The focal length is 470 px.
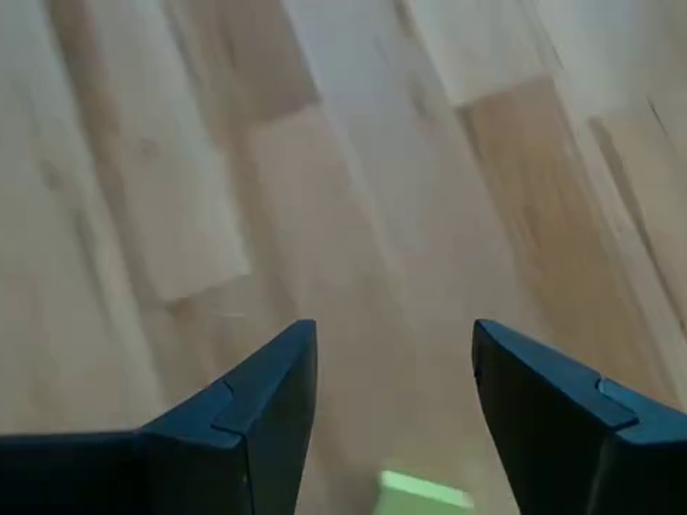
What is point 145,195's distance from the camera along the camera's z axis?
6.79 inches

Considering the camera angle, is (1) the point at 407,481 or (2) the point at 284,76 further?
(2) the point at 284,76

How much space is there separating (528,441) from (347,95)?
0.444ft

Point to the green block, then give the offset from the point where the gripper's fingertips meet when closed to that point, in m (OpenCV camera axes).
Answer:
(424,491), offset (0.012, 0.056, 0.038)

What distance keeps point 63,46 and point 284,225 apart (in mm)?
111

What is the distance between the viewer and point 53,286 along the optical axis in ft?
0.559

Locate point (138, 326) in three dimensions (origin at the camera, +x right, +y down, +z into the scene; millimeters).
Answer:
(-73, 25, 167)

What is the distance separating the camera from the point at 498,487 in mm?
155

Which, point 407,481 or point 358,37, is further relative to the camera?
point 358,37

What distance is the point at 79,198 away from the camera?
17.4 cm

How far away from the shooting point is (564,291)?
0.527 feet

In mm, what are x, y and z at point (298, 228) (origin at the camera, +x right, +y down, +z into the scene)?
(-16, -11, 168)

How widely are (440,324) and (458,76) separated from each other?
0.300 feet

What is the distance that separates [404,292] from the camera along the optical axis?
164 millimetres

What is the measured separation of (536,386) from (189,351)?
12.5cm

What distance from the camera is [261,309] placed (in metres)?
0.166

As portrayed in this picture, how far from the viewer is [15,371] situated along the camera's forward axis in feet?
0.550
